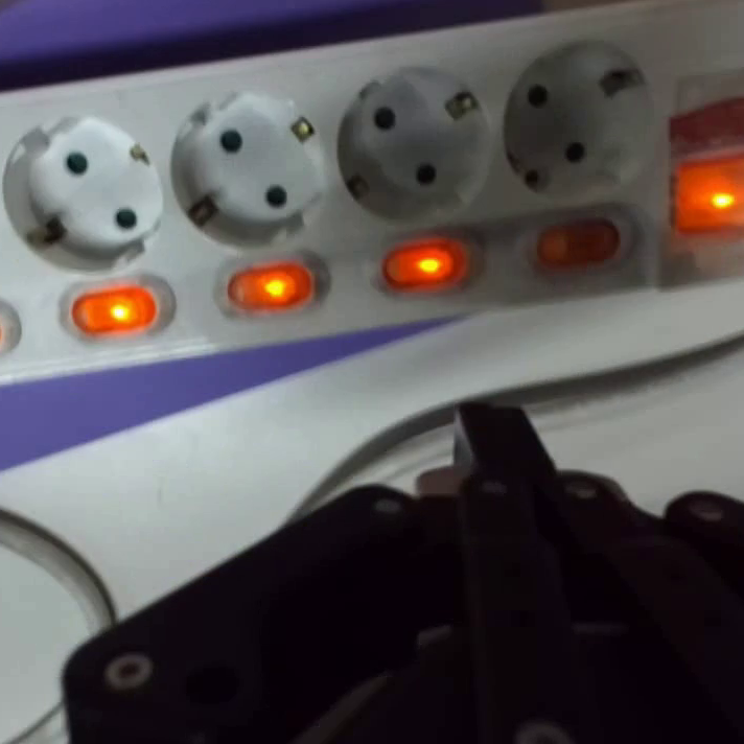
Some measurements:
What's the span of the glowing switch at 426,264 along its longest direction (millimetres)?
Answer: approximately 24 mm
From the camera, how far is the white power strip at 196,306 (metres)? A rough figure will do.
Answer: approximately 0.21 m
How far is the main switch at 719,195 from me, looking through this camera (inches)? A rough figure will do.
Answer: approximately 8 in
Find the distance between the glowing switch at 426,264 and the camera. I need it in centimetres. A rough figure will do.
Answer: approximately 21 cm
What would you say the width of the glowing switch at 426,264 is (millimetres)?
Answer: approximately 14 mm
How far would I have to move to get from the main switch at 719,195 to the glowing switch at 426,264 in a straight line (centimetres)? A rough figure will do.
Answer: approximately 8 cm
